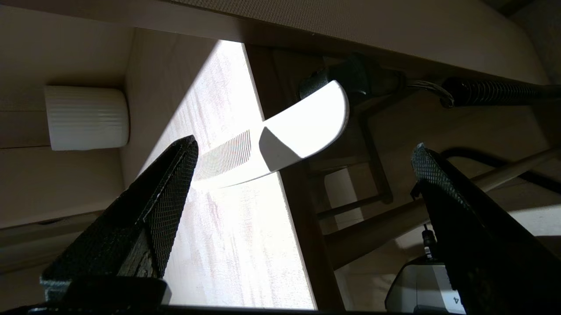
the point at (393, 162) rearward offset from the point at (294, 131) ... 81.8 cm.
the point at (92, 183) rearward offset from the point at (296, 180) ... 34.2 cm.
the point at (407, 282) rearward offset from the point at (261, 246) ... 47.5 cm.
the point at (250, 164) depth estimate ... 15.6 cm.
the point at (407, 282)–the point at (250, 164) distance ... 63.4 cm.
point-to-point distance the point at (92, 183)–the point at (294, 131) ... 49.5 cm.
